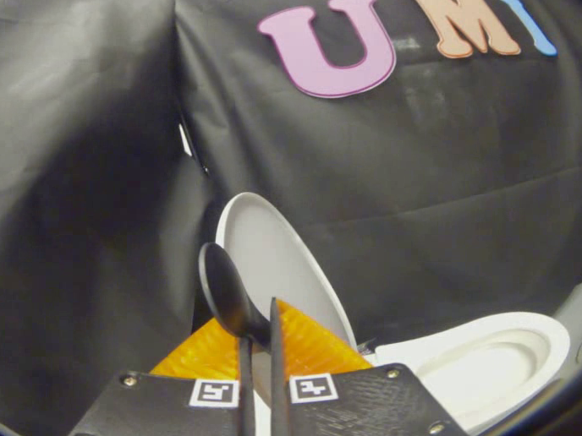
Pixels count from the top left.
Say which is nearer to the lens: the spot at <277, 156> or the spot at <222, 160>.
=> The spot at <222, 160>.
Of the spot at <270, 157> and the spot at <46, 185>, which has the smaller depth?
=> The spot at <46, 185>.
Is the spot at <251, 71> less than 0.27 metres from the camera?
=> No.
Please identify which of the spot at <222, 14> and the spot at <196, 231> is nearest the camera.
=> The spot at <196, 231>.
